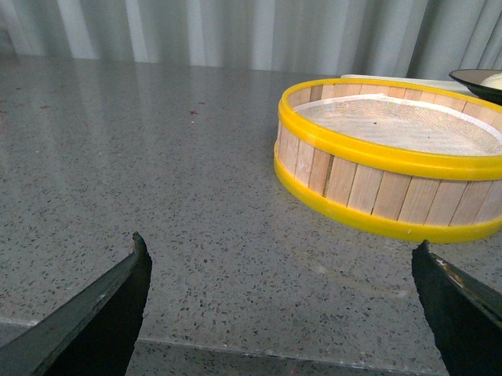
**Please say whether the plate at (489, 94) lies to the right of the robot's hand.**
yes

**If the end effector travels 4 inches straight along where it's pointed, does it stop short of the plate?**
yes

